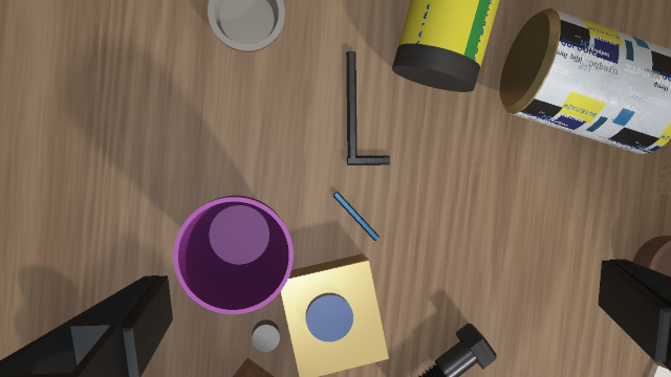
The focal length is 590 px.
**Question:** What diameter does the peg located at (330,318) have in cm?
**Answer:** 3.3 cm

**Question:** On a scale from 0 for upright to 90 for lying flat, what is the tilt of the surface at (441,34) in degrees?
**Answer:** 72°

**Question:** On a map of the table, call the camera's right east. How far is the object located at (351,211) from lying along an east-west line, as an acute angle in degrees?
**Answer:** 47°

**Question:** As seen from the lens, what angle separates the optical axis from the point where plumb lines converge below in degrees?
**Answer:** 8°

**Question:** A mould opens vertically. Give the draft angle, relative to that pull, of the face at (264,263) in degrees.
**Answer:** 10°

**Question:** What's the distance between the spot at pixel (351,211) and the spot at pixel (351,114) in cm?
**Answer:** 7.0 cm

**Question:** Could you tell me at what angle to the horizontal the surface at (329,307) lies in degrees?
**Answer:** 0°

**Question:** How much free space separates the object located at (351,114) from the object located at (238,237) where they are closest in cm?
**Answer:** 6.7 cm

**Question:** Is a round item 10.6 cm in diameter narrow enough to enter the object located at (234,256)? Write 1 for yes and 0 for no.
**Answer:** 0

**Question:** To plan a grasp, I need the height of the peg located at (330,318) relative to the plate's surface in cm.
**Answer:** 0.8 cm

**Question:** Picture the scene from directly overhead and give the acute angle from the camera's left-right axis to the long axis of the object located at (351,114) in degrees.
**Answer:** 89°

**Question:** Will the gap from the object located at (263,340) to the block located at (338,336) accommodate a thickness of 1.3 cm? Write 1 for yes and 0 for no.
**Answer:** 0

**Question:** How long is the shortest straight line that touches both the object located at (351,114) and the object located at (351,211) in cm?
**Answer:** 2.0 cm

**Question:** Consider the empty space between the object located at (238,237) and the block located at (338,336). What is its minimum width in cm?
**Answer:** 1.1 cm

